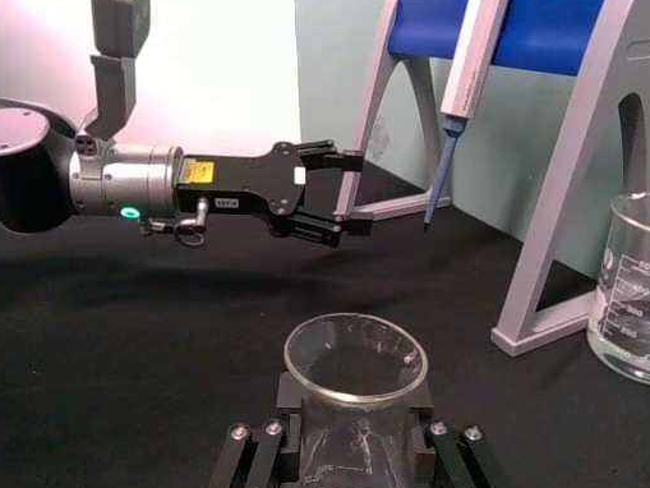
[request] Do you see a flask anywhere? Yes or no?
[reply] yes
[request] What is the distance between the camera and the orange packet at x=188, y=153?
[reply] no orange packet visible
